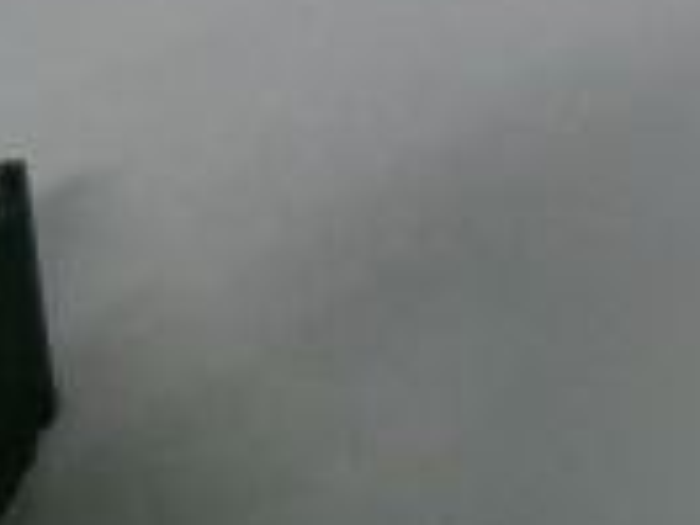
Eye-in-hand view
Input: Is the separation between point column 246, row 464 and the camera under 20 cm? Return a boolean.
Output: true
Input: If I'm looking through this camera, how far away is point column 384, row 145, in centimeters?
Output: roughly 11.2 cm
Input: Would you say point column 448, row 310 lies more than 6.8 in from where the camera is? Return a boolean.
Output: false
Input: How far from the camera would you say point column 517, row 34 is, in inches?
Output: roughly 4.5 in
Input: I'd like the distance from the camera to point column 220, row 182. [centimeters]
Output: roughly 11.3 cm
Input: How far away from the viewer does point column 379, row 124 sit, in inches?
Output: roughly 4.5 in
